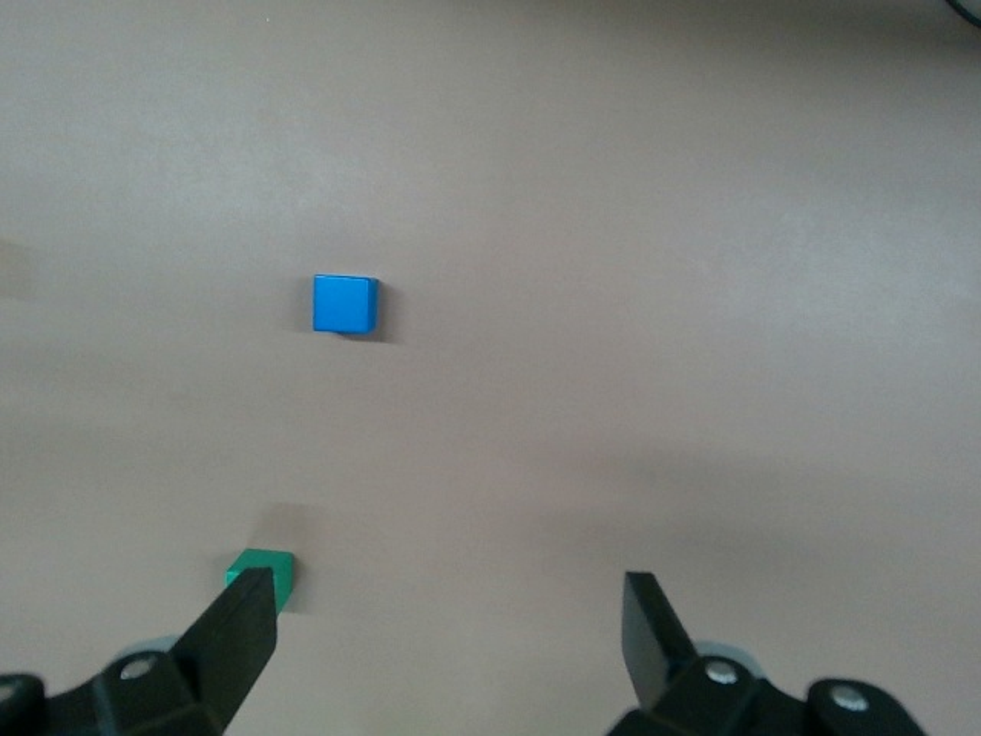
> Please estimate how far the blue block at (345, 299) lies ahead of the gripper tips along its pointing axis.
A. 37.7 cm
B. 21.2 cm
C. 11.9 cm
A.
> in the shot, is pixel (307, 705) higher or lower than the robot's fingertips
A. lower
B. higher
A.
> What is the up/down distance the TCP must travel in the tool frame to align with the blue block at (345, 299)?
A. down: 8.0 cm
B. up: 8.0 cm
B.
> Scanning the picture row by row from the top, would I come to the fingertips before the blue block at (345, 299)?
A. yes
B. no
B.
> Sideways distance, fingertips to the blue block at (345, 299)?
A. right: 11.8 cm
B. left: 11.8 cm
B.
